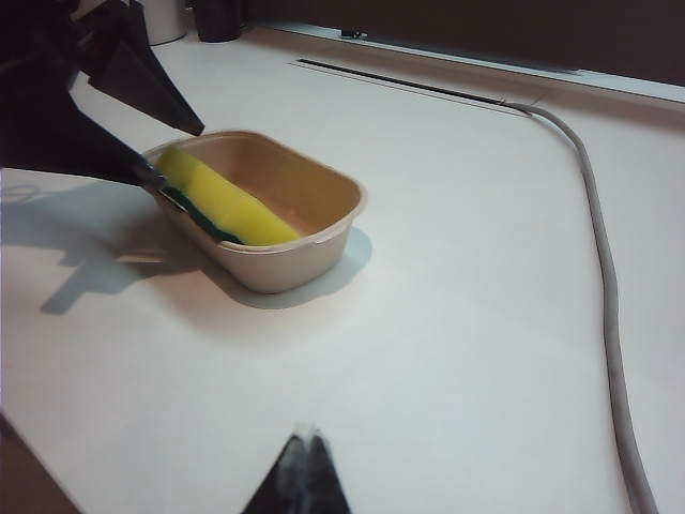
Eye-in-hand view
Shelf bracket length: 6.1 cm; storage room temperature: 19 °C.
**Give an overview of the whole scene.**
A beige container with a yellow and dark green sponge in it sits on a white tabletop, with a black gripper reaching in from the left. A grey cable runs down the right side of the table. The tip of another dark object shows at the bottom edge, and a couple of partly visible containers stand at the top left.

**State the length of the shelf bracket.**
6.1 cm

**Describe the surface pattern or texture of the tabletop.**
The tabletop is plain, smooth and white, with no printed pattern.

**Which one is more in the foreground, the surface at 627,169 or the yellow sponge at 221,202? Reply in plain English.**
That would be the yellow sponge at 221,202.

